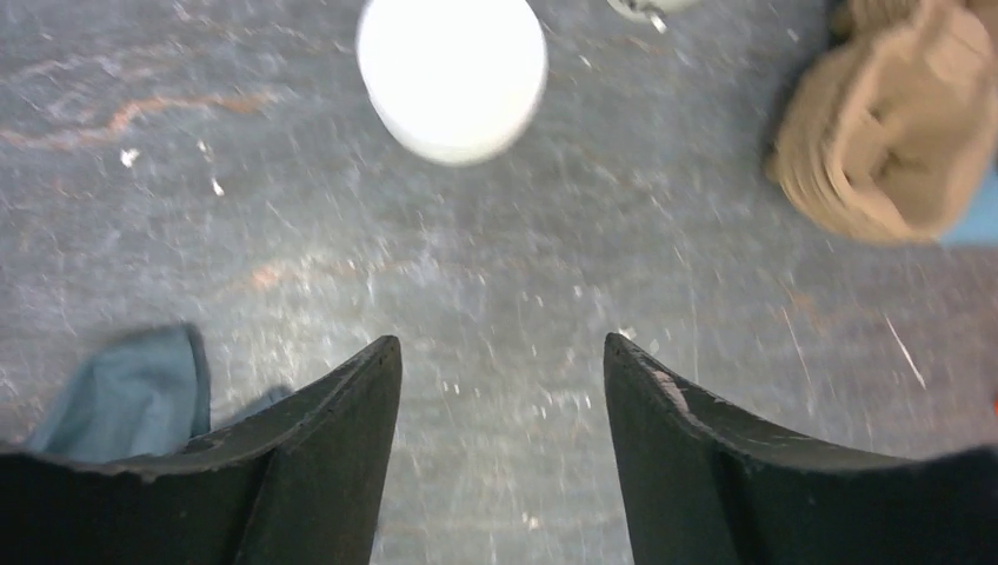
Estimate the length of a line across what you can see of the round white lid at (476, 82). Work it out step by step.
Physical span ≈ 9.2 cm
Opposite edges: (364, 82), (545, 82)
Apparent span = 545 - 364 = 181 px
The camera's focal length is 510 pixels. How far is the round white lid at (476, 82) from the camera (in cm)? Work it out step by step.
Distance = focal length · physical span / apparent span = 510 · 9.2 / 181 = 25.9 cm
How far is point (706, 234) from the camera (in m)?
0.348
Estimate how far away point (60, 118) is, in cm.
27.2
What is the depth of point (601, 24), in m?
0.320
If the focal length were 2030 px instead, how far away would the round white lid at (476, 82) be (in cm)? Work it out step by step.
Distance = focal length · physical span / apparent span = 2030 · 9.2 / 181 = 103.2 cm
